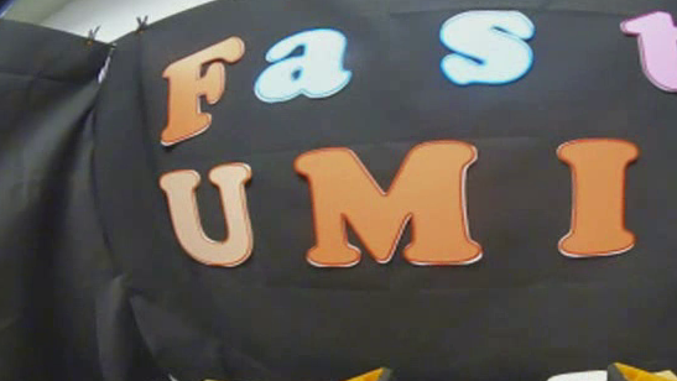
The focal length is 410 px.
Input: Who is nearer to the camera, point (469, 234) or point (271, 46)?
Output: point (469, 234)
Input: Who is nearer to the camera, point (655, 335) or point (172, 205)?
Output: point (655, 335)
Input: Give the depth of point (480, 183) relative to the camera. Give it in cm. Digits only.
Output: 72.1
Input: How far does the camera sit from point (423, 292) (cm)? Digits only.
Output: 76.8
Input: Where along the depth axis is point (426, 323), counting from the camera (cm)? Digits only.
Output: 77.2
Input: Using depth, how far is point (172, 205) from point (271, 46) (cm)? Digits only.
Output: 48.1
